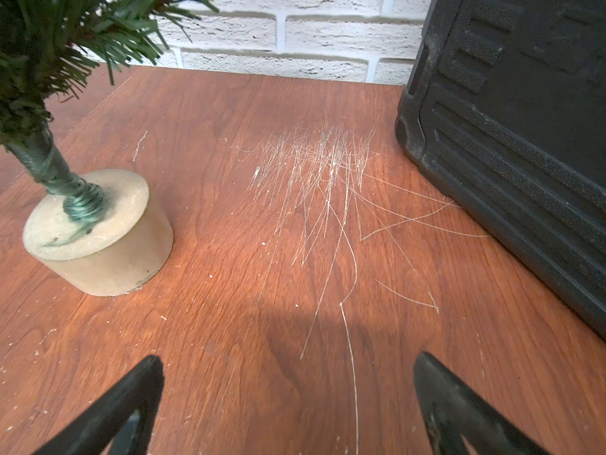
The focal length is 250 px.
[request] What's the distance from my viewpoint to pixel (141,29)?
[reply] 10.0cm
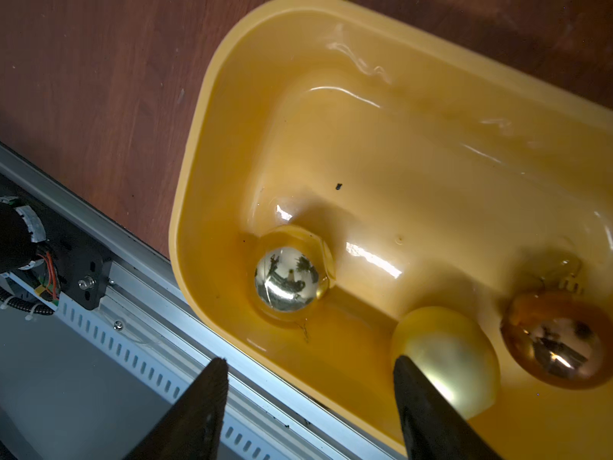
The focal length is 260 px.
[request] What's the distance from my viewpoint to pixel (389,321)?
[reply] 19.1cm
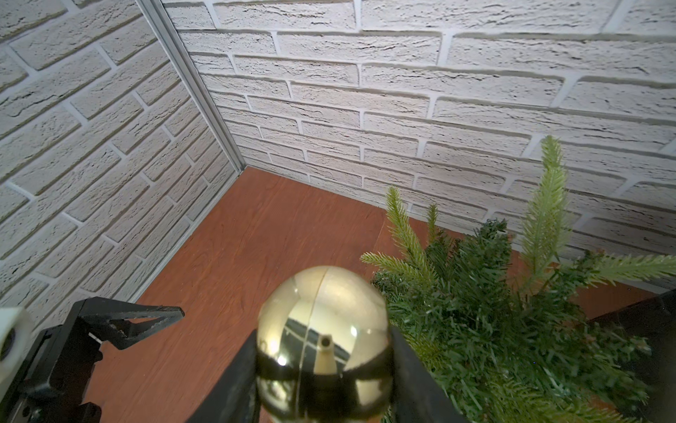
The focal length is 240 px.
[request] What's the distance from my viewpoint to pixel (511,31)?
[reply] 30.1cm
